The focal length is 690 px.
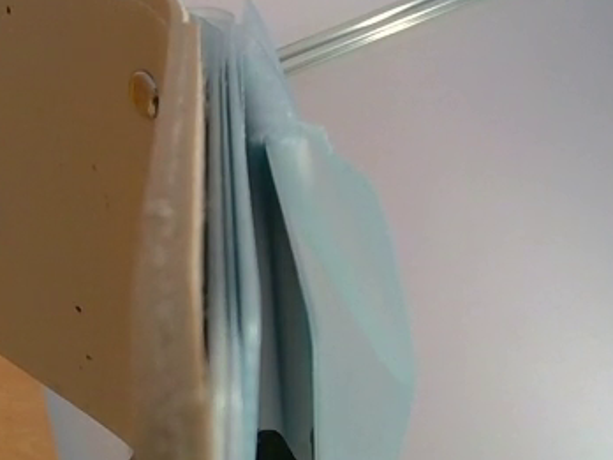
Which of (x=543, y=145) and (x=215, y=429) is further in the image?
(x=543, y=145)

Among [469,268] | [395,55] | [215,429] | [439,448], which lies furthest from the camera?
[395,55]

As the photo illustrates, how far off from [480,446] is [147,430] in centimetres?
76.7

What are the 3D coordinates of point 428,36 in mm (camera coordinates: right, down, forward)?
(160, -258, 946)

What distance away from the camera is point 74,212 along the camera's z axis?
13.0 cm

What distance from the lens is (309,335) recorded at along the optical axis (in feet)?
0.335

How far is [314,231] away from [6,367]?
72.9 cm

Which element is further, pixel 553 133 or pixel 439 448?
pixel 553 133

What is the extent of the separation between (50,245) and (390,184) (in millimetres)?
763

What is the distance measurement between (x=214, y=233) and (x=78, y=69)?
5.1 centimetres

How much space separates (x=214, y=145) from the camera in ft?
0.279

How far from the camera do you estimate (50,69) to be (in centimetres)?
11.6

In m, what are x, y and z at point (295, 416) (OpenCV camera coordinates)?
(-0.002, 0.029, 0.107)

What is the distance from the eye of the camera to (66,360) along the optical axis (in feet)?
0.504

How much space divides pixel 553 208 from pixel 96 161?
2.641ft

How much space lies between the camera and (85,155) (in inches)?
4.74

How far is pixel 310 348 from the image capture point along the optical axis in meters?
0.103

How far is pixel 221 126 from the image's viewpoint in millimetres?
87

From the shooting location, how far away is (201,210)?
0.078m

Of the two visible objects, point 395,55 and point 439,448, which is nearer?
point 439,448

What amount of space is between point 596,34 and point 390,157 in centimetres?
30.2

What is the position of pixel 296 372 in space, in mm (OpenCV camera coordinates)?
(-2, 21, 105)

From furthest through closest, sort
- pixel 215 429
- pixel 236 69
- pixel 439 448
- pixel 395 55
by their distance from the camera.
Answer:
pixel 395 55, pixel 439 448, pixel 236 69, pixel 215 429
